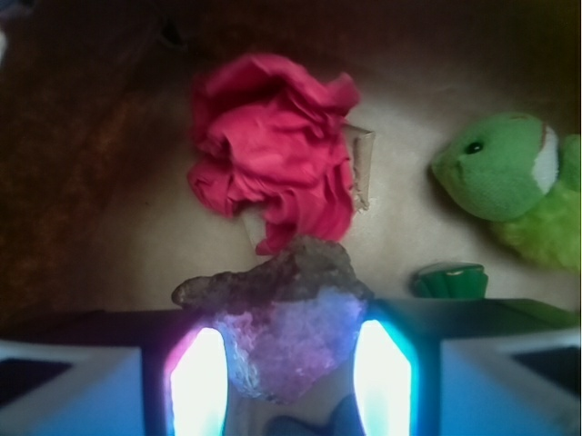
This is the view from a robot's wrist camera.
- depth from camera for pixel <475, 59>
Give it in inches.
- 3.8 inches
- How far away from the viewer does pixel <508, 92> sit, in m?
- 0.098 meters
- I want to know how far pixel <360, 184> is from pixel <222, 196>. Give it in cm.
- 5.4 centimeters
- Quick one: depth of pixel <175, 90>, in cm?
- 12.0 centimeters
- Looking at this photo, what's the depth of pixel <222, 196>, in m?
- 0.114 meters
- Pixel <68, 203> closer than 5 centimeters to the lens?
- no
